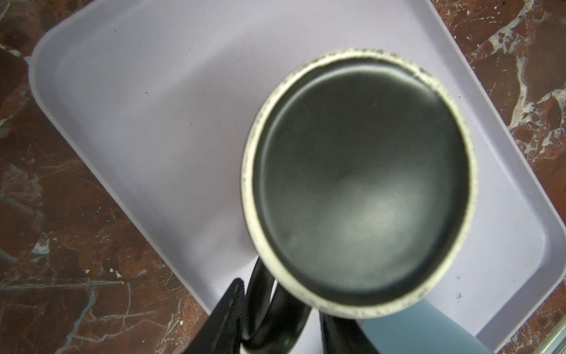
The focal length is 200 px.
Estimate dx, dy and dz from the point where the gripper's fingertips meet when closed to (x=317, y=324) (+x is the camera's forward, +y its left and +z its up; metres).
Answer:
(0.067, -0.030, -0.062)

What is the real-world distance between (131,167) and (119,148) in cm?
1.5

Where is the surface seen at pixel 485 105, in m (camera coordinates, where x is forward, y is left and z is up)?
(0.169, -0.174, 0.056)

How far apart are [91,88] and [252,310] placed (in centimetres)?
17.1

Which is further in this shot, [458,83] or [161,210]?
[458,83]

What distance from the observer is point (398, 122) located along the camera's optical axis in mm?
64

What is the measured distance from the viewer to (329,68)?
61 mm

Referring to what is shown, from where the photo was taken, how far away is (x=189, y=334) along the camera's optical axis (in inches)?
5.91

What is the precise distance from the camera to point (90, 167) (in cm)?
12.7

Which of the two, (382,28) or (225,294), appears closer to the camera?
(225,294)

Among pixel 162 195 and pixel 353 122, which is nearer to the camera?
pixel 353 122

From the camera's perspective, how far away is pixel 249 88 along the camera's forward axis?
152 mm

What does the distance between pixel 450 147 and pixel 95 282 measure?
21.9 centimetres

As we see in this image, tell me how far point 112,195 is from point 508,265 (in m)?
0.331

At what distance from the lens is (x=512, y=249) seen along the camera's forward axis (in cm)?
18.4

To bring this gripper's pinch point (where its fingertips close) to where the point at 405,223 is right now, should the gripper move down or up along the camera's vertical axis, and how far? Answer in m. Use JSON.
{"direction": "up", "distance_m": 0.037}

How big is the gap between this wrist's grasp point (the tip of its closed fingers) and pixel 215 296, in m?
0.081

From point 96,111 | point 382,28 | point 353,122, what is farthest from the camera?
point 382,28

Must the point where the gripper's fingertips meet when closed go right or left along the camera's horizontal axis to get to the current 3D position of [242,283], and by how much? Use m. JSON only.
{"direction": "left", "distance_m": 0.017}

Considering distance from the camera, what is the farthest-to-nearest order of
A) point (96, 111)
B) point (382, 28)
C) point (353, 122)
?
point (382, 28) > point (96, 111) > point (353, 122)

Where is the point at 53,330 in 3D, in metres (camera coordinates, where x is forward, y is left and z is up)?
(0.138, 0.160, -0.101)

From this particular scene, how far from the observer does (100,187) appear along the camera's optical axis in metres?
0.142

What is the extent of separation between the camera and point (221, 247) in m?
0.150

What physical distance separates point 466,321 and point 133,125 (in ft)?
1.036

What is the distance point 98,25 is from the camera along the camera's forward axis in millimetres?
136

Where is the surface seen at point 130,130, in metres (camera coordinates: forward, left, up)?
(0.141, 0.108, 0.031)

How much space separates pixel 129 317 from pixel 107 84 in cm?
15.7
